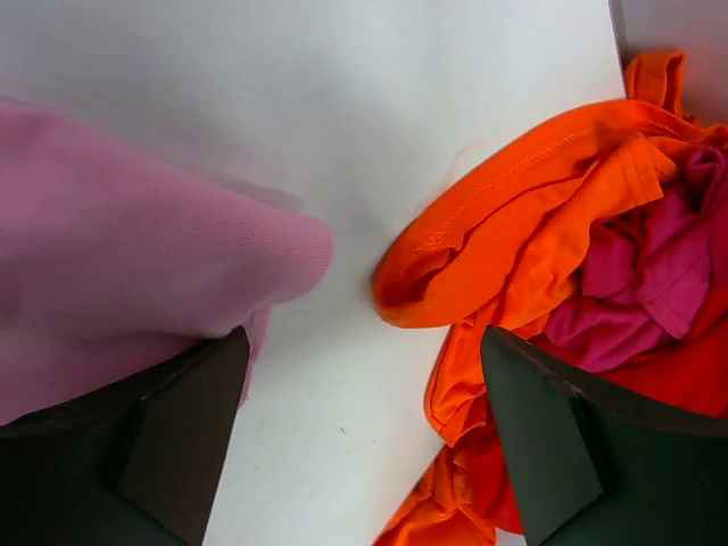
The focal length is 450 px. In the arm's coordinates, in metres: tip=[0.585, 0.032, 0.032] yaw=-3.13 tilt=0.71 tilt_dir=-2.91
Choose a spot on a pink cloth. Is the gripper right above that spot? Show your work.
Pink cloth: at (132, 261)
Where the gripper would land: (310, 289)
Offset right in the picture ≈ -0.053 m
Offset up in the picture ≈ 0.050 m
Picture right, in the arm's axes = (cos(yaw), sin(yaw)) = (cos(-3.13), sin(-3.13)) = (-1.000, -0.012)
Picture up, in the arm's axes = (-sin(yaw), cos(yaw)) = (0.012, -1.000)
Move = offset right · picture right + offset up · picture up = -0.053 · (-1.000, -0.012) + 0.050 · (0.012, -1.000) = (0.054, -0.049) m
New position = tip + move = (0.585, 0.032) + (0.054, -0.049) = (0.639, -0.017) m
Distance to move = √(0.054² + (-0.049)²) = 0.073 m
Lined up (within 0.02 m)? 0.073 ≥ 0.02, so no
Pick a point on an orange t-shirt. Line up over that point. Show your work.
Orange t-shirt: at (491, 255)
Where the gripper would land: (310, 289)
Offset right in the picture ≈ 0.102 m
Offset up in the picture ≈ -0.031 m (measured in the arm's xy plane; from this camera angle, the point appears above the landing spot)
Picture right, in the arm's axes = (cos(yaw), sin(yaw)) = (cos(-3.13), sin(-3.13)) = (-1.000, -0.012)
Picture up, in the arm's axes = (-sin(yaw), cos(yaw)) = (0.012, -1.000)
Move = offset right · picture right + offset up · picture up = 0.102 · (-1.000, -0.012) + (-0.031) · (0.012, -1.000) = (-0.102, 0.030) m
New position = tip + move = (0.585, 0.032) + (-0.102, 0.030) = (0.483, 0.062) m
Distance to move = √((-0.102)² + 0.030²) = 0.106 m
Lined up to begin with (within 0.02 m)? 0.106 ≥ 0.02, so no
